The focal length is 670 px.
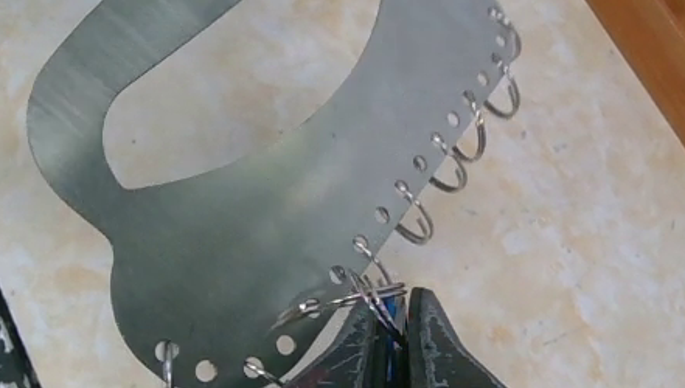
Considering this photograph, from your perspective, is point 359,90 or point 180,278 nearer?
point 180,278

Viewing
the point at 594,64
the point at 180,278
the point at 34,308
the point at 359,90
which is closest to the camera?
the point at 180,278

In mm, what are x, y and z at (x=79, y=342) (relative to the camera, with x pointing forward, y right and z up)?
(312, -116, -66)

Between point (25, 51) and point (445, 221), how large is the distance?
0.767ft

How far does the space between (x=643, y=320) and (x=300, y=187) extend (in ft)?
1.006

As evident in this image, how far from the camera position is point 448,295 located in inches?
14.18

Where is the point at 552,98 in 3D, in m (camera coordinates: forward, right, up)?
(0.430, 0.138, 0.063)

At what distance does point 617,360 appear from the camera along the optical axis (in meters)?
0.370

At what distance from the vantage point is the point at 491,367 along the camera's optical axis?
0.351 meters

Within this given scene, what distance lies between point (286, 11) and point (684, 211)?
0.285 m

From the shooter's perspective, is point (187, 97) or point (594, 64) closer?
point (187, 97)

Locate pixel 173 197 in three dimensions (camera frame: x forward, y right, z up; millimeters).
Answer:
(146, -35, -1)

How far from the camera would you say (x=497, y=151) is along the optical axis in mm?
404

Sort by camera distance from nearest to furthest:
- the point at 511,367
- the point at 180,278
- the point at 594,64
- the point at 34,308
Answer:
1. the point at 180,278
2. the point at 34,308
3. the point at 511,367
4. the point at 594,64

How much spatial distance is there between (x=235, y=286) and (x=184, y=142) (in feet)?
0.739

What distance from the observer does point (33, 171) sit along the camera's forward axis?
0.336 m

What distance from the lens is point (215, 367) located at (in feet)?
0.467

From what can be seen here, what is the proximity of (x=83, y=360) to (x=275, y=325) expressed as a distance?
19.7 centimetres

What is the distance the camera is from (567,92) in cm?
43.6

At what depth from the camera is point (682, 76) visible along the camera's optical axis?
0.424 metres

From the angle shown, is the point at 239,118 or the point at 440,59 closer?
the point at 440,59

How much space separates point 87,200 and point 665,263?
0.366 m

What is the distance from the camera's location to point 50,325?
1.023 feet
